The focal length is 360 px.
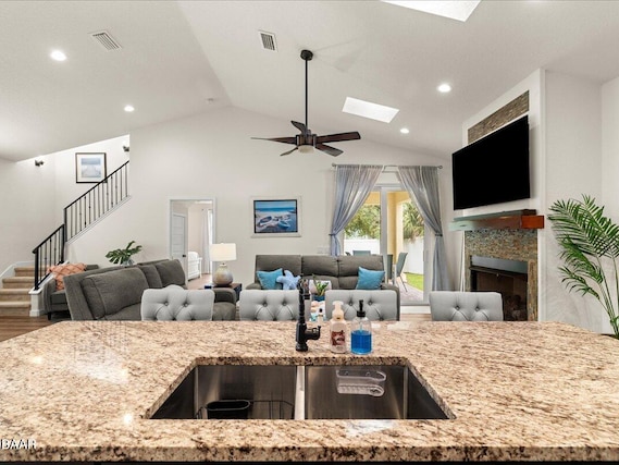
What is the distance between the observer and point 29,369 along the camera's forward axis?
3.67ft

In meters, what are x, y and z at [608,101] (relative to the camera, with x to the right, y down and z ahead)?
(2.79, -1.22, 3.44)

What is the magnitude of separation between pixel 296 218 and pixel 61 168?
5584 millimetres

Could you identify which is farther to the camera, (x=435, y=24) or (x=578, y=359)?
(x=435, y=24)

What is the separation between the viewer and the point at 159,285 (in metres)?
4.73

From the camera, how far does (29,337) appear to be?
1.51 meters

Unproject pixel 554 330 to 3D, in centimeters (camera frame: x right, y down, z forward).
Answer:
(112, 45, 167)

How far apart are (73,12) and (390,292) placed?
392 centimetres

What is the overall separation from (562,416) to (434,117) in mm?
4607

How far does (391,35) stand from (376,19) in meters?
0.24

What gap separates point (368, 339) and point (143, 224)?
21.0 ft

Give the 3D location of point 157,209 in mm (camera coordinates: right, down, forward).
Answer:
(-2917, -436, 6699)

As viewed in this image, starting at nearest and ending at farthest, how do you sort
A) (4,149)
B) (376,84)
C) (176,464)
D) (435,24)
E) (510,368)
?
(176,464) → (510,368) → (435,24) → (376,84) → (4,149)

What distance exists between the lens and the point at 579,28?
2753mm

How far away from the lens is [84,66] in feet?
14.1

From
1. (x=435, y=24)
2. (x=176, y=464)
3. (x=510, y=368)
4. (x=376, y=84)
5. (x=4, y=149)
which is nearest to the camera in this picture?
(x=176, y=464)

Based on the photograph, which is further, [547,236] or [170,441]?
[547,236]

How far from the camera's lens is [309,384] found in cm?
129

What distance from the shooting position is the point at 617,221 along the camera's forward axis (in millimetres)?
3381

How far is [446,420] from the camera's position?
84cm

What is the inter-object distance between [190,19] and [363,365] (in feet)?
13.6

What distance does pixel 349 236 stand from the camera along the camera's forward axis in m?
6.71

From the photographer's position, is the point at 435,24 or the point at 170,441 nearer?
the point at 170,441
